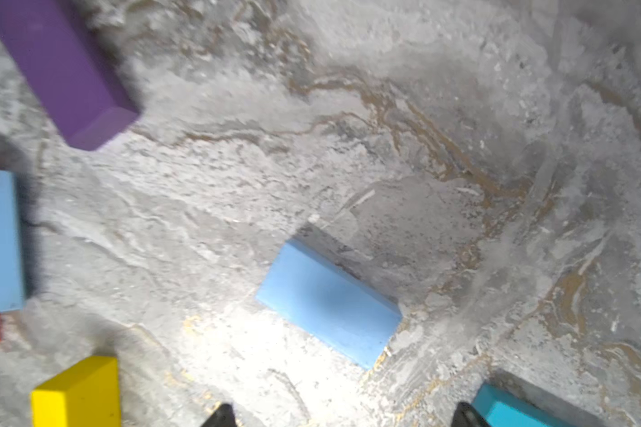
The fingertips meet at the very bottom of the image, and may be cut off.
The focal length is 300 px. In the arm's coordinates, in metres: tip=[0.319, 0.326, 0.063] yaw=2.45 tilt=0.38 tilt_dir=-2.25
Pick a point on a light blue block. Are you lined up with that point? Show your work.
Light blue block: pixel (330, 303)
Where the gripper would land: (350, 366)
Gap right in the image ≈ -0.008 m
Gap up in the image ≈ 0.026 m
Image right, in the arm's axes = (cos(yaw), sin(yaw)) = (cos(2.45), sin(2.45)) = (-0.770, 0.638)
Image up, in the arm's axes = (-sin(yaw), cos(yaw)) = (-0.638, -0.770)
Move = gap right × image right + gap up × image up = -0.008 × (-0.770, 0.638) + 0.026 × (-0.638, -0.770) = (-0.010, -0.025) m
Goal = tip + move = (0.319, 0.326) + (-0.010, -0.025) = (0.309, 0.301) m
Length of the move = √((-0.010)² + (-0.025)²) = 0.027 m
Lined up (within 0.02 m)? 0.027 ≥ 0.02, so no
